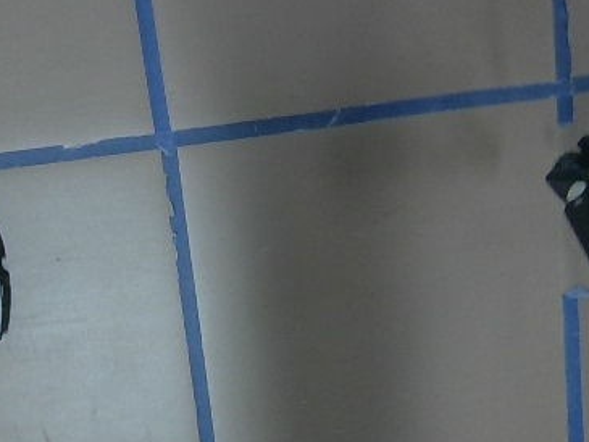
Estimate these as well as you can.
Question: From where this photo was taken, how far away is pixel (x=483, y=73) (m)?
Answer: 0.467 metres

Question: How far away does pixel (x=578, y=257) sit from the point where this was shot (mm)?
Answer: 486 millimetres

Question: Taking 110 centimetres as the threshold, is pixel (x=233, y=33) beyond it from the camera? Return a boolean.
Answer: false

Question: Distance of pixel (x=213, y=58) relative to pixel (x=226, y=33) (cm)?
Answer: 1.7 centimetres

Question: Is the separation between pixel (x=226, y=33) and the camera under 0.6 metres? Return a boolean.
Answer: true

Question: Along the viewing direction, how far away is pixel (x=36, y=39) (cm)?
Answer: 44.0 centimetres

